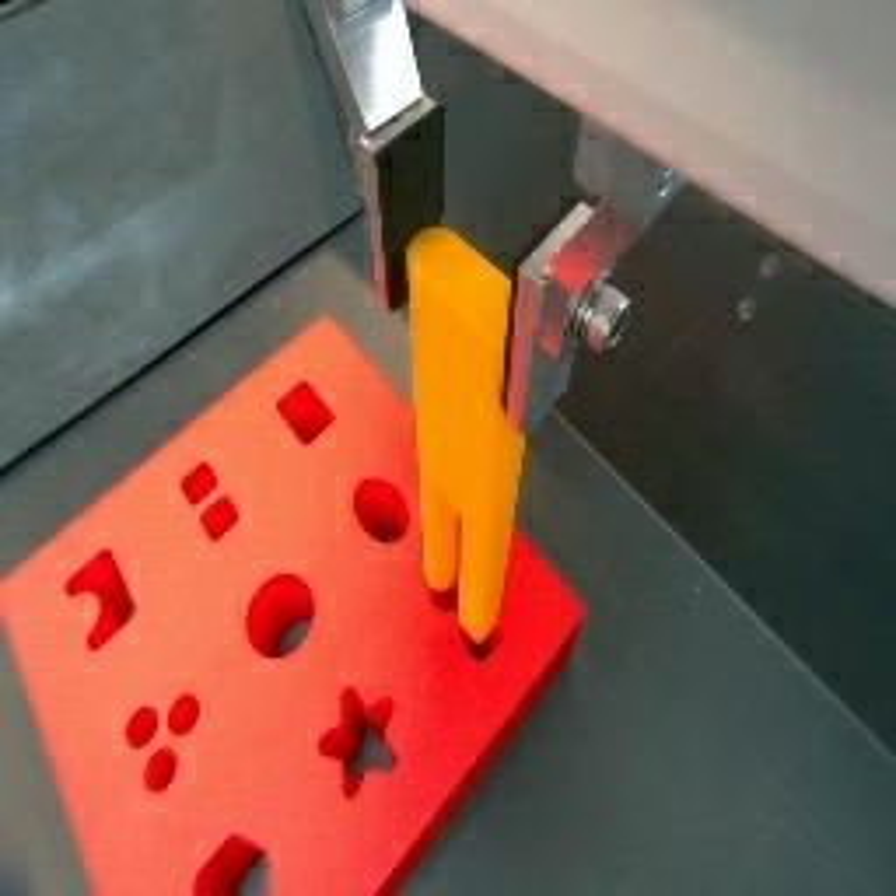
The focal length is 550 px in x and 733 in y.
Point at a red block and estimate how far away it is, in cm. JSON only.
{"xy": [229, 691], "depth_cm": 26.9}
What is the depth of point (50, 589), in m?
0.296
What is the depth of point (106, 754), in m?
0.258
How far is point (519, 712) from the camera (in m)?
0.280
